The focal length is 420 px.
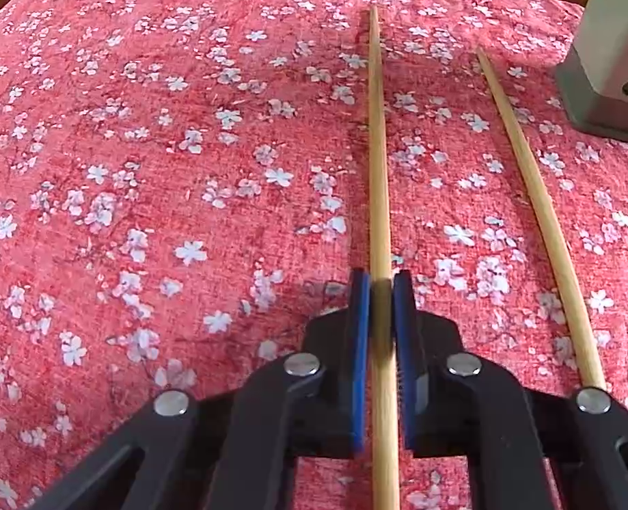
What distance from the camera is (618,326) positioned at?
4.79 inches

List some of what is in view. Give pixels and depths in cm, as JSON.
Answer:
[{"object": "table", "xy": [107, 145], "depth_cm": 16.6}]

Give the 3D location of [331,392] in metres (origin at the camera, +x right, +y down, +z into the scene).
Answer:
(0.003, 0.025, 0.073)

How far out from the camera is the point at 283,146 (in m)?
0.164

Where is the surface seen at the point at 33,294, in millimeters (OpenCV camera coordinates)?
(-105, 20, 132)

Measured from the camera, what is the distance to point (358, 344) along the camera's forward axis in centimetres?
8.4

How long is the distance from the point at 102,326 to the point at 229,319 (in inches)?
1.75

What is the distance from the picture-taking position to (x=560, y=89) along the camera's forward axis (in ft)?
0.601

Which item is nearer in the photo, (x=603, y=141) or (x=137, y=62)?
(x=603, y=141)

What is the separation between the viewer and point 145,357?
12.3 centimetres

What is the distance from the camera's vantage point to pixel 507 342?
0.403 feet

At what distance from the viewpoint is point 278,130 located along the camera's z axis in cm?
16.9

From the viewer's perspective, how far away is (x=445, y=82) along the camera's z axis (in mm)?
185

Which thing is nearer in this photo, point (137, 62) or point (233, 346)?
point (233, 346)

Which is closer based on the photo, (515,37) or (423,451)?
(423,451)

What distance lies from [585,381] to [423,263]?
69 millimetres

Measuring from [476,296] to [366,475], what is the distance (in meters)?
0.068

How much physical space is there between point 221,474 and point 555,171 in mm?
169
